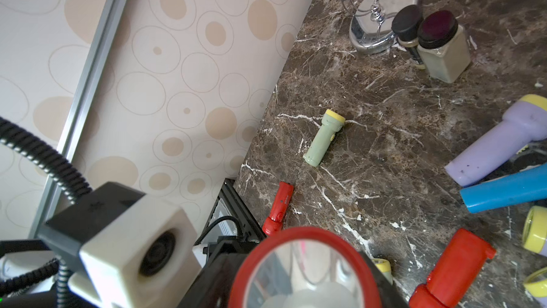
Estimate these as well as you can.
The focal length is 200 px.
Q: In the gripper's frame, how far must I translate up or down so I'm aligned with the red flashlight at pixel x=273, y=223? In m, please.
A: down: 0.288 m
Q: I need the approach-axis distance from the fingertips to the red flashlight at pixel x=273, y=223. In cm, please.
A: approx. 30.3 cm
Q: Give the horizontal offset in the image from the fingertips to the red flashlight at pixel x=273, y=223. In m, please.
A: left: 0.047 m
